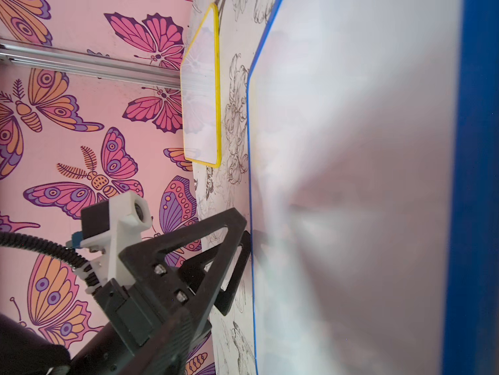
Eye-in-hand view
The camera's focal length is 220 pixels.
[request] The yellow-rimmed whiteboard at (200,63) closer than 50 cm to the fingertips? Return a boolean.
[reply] True
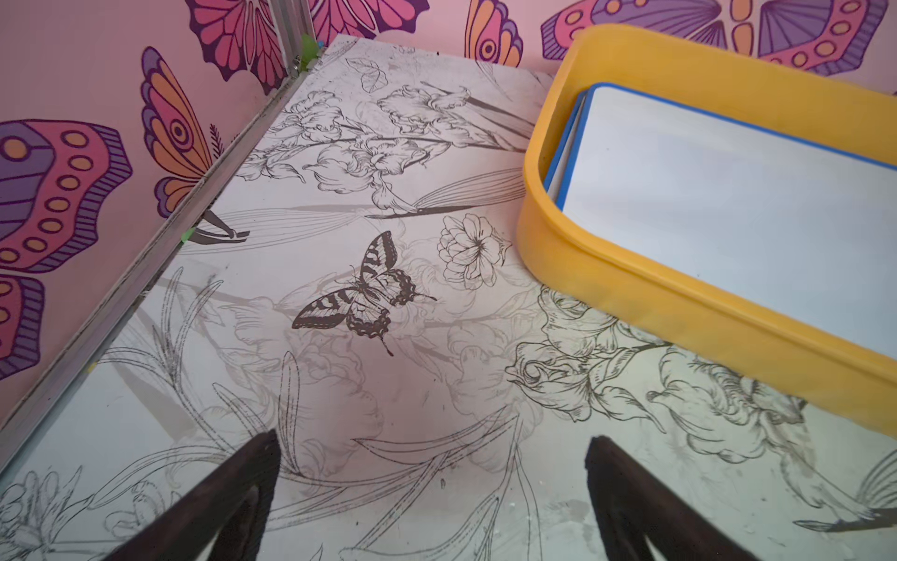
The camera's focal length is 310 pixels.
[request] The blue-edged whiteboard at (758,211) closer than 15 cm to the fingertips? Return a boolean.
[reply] False
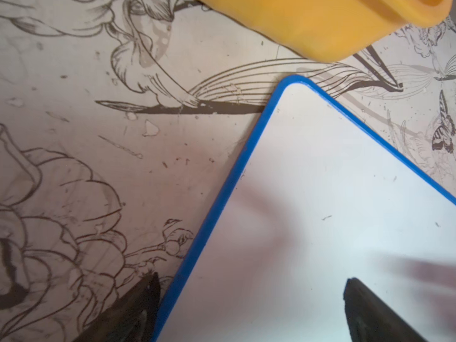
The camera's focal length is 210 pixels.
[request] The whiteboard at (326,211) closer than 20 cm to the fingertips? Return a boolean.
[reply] True
